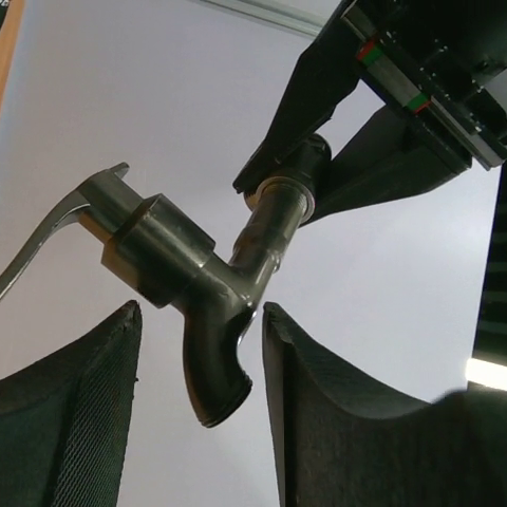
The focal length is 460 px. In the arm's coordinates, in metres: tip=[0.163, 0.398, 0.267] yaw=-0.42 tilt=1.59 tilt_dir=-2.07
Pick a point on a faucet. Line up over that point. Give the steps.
Faucet: at (161, 258)
Spot straight below the gripper: (161, 304)
Error right in the image ≈ 0.019 m
Error up in the image ≈ -0.005 m (as if seen from straight overhead; perspective puts the point's pixel above the landing spot)
Image right, in the arm's axes = (cos(yaw), sin(yaw)) = (cos(-0.42), sin(-0.42)) = (0.913, -0.408)
Image up, in the arm's axes = (-sin(yaw), cos(yaw)) = (0.408, 0.913)
Move = error right × image right + error up × image up = 0.019 × (0.913, -0.408) + (-0.005) × (0.408, 0.913) = (0.015, -0.012) m
New position = tip + move = (0.163, 0.398) + (0.015, -0.012) = (0.178, 0.386) m
Length of the move = √(0.015² + (-0.012)²) = 0.019 m
Lined up before moving (within 0.02 m)? 0.019 < 0.02, so yes
